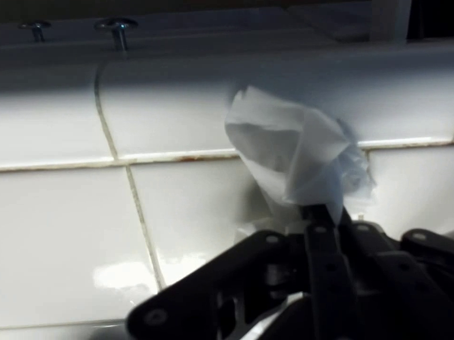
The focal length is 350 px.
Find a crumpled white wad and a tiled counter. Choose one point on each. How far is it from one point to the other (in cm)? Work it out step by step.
Crumpled white wad: at (287, 156), depth ≈ 14.7 cm
Tiled counter: at (46, 231), depth ≈ 17.6 cm
Offset across the image ≈ 12.6 cm
Depth offset = 17.6 − 14.7 = 2.9 cm
Total distance = √(offset across the image² + depth offset²) = √(12.6² + 2.9²) = 12.9 cm
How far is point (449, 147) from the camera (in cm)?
15.9
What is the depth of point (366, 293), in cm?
10.0
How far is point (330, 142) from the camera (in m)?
0.144
